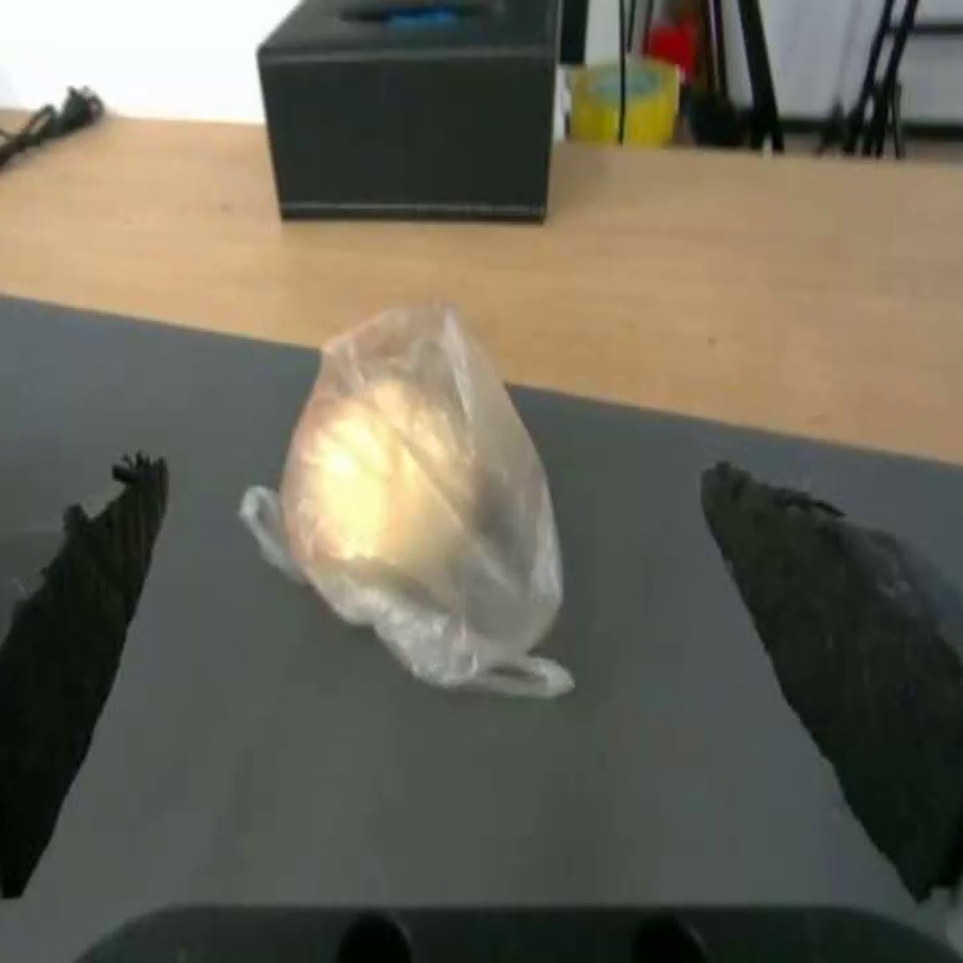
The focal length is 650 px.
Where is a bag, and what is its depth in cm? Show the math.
Location: (411, 510)
Edges: (312, 584), (542, 469)
Apparent size = √((542 − 312)² + (584 − 469)²) = 257 px
Actual size ≈ 9.1 cm
Depth = focal length × actual size ÷ apparent size = 650 × 9.1 ÷ 257 = 23.0 cm
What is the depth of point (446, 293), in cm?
39.1
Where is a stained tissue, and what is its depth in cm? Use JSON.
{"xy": [898, 677], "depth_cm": 8.3}
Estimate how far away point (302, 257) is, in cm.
43.6
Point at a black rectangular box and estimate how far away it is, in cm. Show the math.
Location: (407, 104)
Edges: (265, 110), (553, 110)
Apparent size = 553 − 265 = 288 px
Actual size ≈ 19.5 cm
Depth = focal length × actual size ÷ apparent size = 650 × 19.5 ÷ 288 = 44.0 cm
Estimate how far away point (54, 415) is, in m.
0.360
